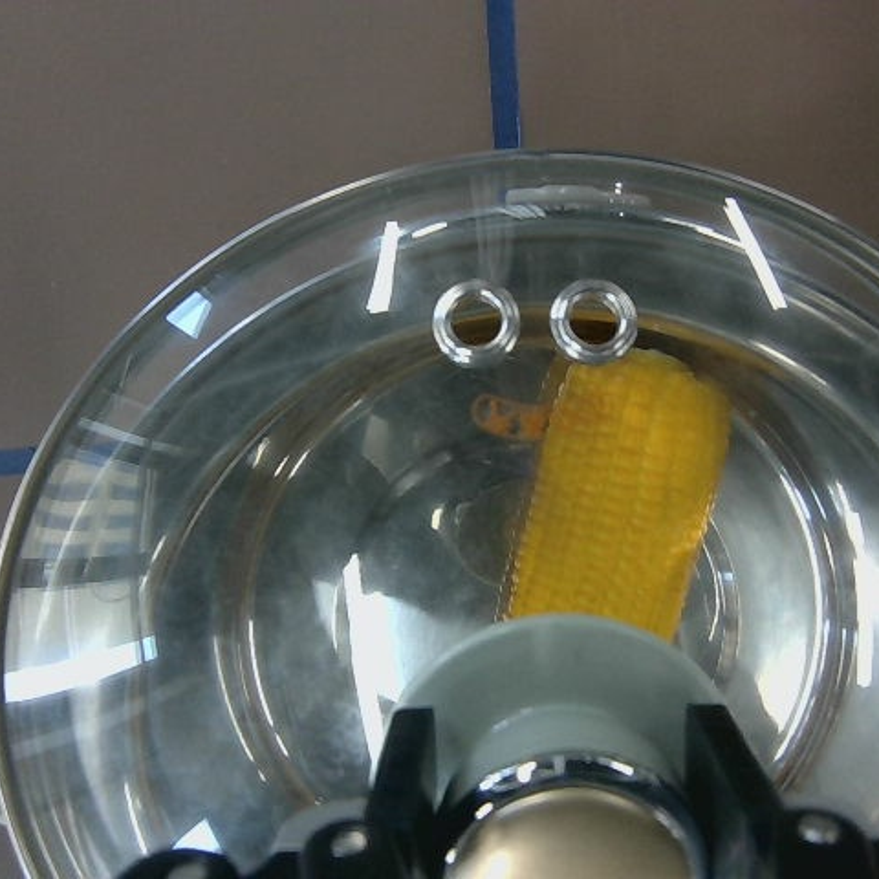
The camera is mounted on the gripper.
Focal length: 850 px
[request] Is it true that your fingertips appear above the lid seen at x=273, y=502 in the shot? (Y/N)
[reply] N
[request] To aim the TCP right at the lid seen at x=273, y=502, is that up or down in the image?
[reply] up
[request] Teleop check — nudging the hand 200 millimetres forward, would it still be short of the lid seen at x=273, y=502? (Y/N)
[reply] N
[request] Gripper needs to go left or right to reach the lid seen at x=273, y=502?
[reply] left
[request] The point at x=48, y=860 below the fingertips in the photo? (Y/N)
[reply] Y
